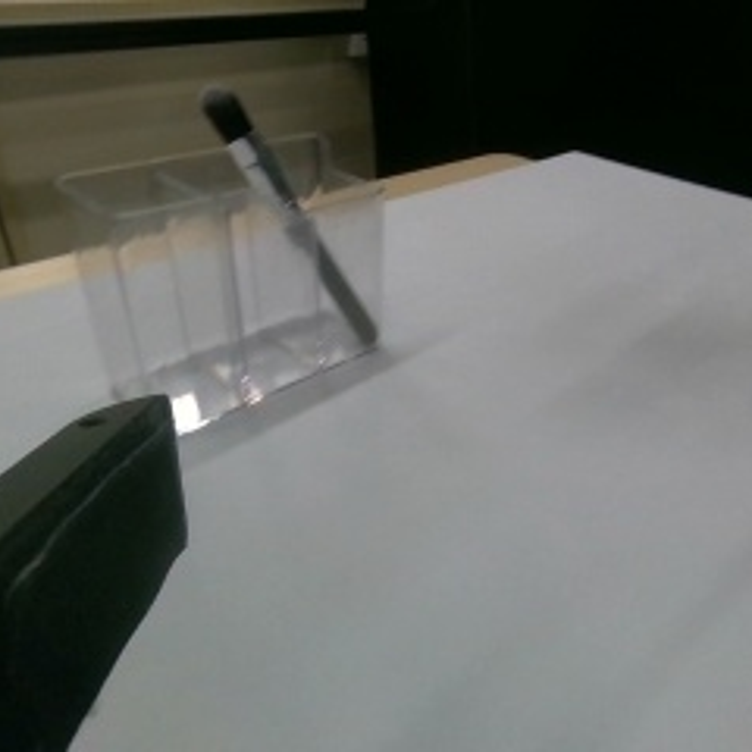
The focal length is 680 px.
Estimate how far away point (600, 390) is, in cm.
33.8
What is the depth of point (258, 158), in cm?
31.2
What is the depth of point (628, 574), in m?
0.238
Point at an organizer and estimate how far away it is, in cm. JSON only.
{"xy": [220, 318], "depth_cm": 28.2}
